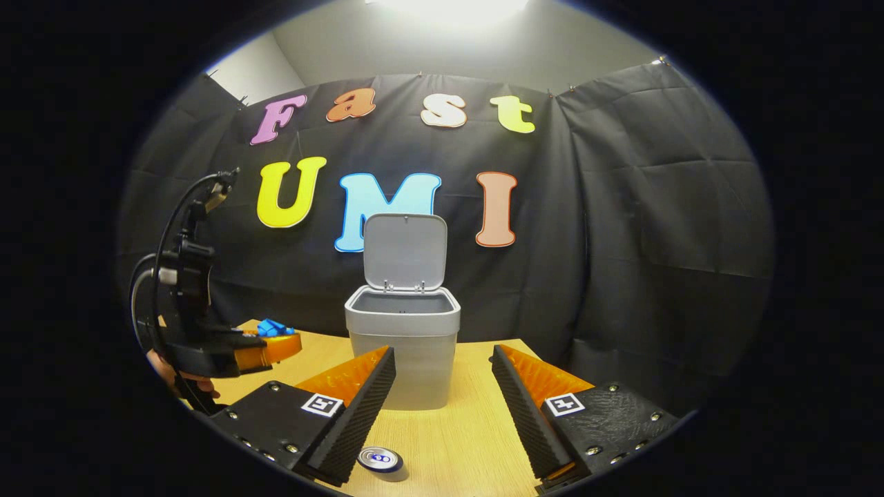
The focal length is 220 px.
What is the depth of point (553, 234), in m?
0.776
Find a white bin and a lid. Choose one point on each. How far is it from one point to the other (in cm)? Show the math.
White bin: pixel (378, 306), depth ≈ 49.9 cm
Lid: pixel (406, 237), depth ≈ 48.8 cm
Offset across the image ≈ 20.0 cm
Depth offset = 49.9 - 48.8 = 1.1 cm
Distance = sqrt(offset across the image^2 + depth offset^2) = sqrt(20.0^2 + 1.1^2) = 20.0 cm
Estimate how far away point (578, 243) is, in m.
0.723
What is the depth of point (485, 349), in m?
0.637
